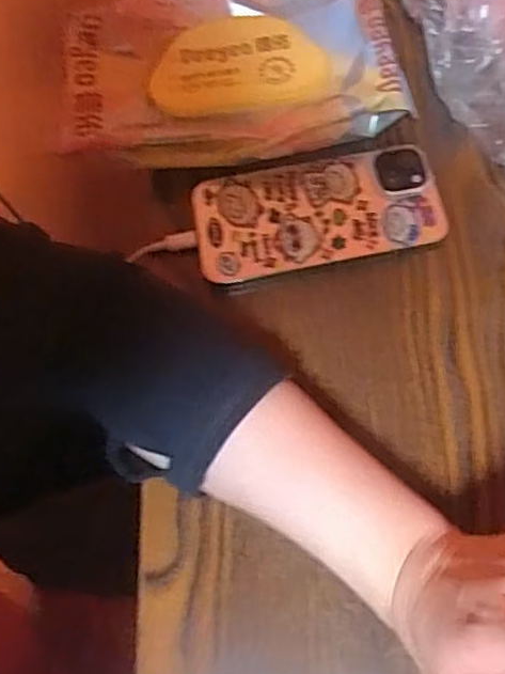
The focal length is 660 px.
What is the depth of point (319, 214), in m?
0.401
